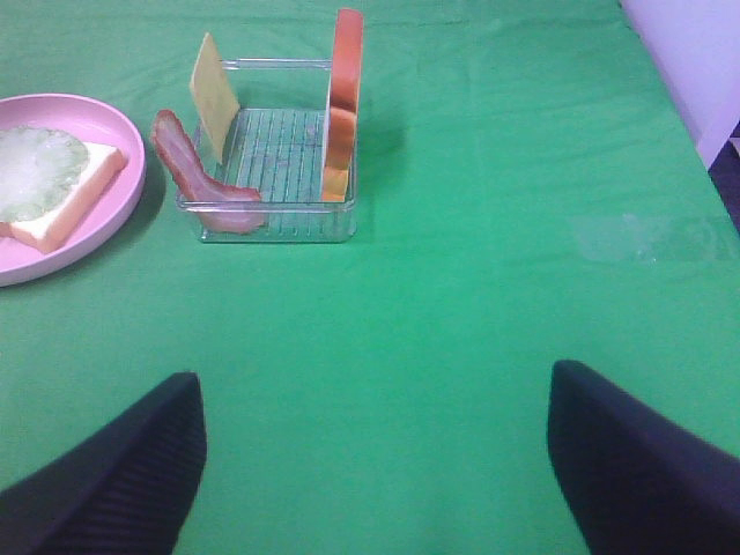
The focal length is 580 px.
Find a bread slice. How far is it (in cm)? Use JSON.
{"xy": [47, 231], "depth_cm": 43.7}
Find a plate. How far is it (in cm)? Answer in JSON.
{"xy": [90, 120], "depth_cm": 52.7}
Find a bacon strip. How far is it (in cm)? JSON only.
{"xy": [176, 150], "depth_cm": 42.5}
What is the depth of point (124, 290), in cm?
42.7
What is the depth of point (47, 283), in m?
0.431
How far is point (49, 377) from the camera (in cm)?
38.3
